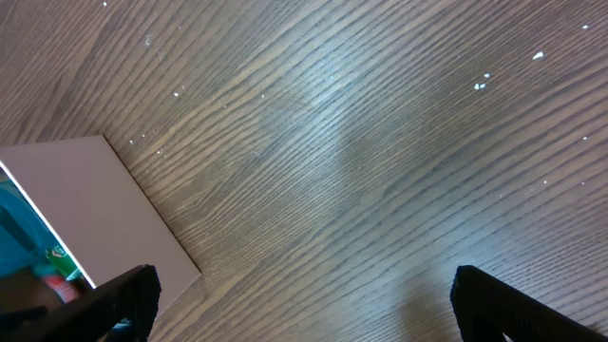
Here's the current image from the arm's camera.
pixel (571, 282) observed depth = 254 mm.
line length pixel (184, 255) to pixel (248, 39) = 232 mm.
pixel (502, 18) z-depth = 226 mm.
farther from lens, pixel (74, 204) or pixel (184, 255) = Pixel (184, 255).
pixel (394, 197) depth estimate = 273 mm.
estimated depth of pixel (177, 244) = 333 mm.
lens-to-pixel (248, 39) distance = 272 mm.
